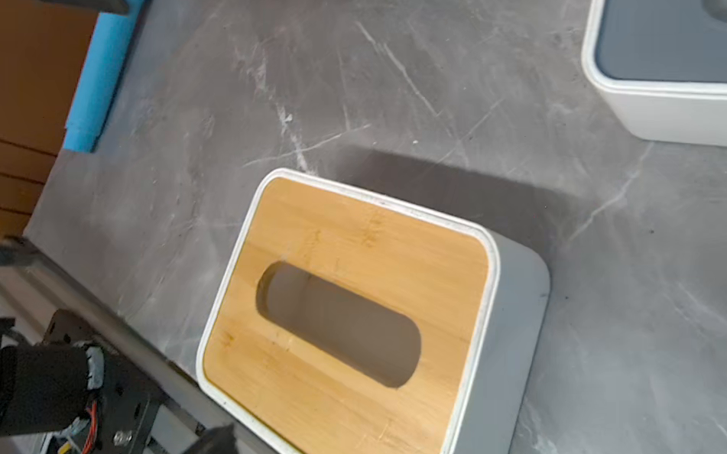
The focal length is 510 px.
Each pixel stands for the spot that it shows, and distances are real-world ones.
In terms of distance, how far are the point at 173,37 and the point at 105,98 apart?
0.352 ft

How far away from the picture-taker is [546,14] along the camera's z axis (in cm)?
29.1

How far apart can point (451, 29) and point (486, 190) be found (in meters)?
0.116

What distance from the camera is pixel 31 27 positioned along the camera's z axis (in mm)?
713

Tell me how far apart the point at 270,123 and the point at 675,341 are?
348mm

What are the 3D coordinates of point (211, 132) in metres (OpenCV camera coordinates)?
(-0.131, -0.083, 0.509)

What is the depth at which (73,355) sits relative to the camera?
51.0 cm

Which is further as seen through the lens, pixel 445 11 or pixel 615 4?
pixel 445 11

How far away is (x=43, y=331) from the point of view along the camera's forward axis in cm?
62.6

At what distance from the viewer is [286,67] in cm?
45.7

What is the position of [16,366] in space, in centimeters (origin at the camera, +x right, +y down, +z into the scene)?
(-25.0, 9.3, 48.0)

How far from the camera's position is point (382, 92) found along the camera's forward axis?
0.373 meters

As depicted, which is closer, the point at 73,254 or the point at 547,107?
the point at 547,107

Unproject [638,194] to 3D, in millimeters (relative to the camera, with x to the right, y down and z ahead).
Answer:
(138, -14, 235)

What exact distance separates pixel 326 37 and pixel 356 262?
22.7 centimetres

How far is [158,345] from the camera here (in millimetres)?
487

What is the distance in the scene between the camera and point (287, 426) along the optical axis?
0.283 m

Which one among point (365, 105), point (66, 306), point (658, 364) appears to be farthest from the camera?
point (66, 306)

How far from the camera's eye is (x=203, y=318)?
0.453 metres

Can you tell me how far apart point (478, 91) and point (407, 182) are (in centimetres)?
7.2

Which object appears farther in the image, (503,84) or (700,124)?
(503,84)

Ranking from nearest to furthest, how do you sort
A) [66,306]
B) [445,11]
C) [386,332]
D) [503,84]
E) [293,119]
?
[386,332] < [503,84] < [445,11] < [293,119] < [66,306]

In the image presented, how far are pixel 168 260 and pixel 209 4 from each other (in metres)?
0.251
